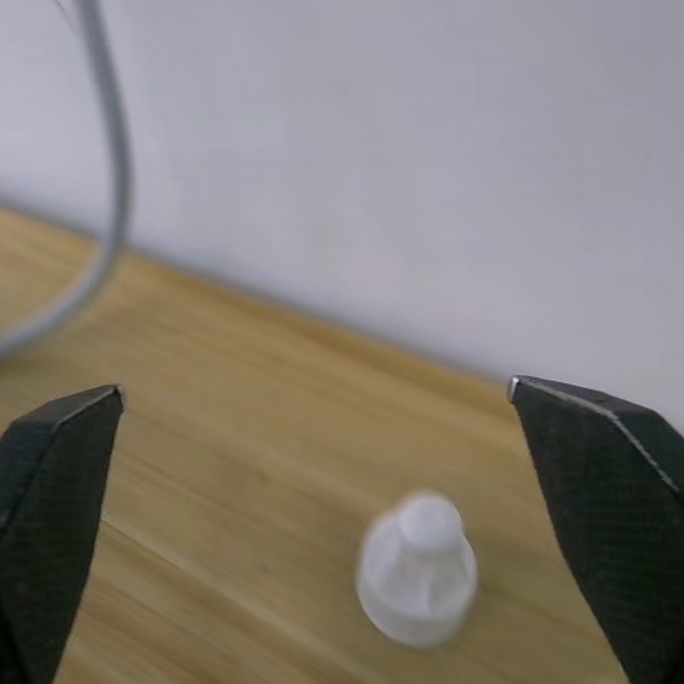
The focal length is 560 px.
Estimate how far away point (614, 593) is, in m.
0.070
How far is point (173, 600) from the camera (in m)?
0.156
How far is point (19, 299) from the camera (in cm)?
24.6
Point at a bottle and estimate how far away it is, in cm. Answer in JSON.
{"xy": [416, 577], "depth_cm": 14.1}
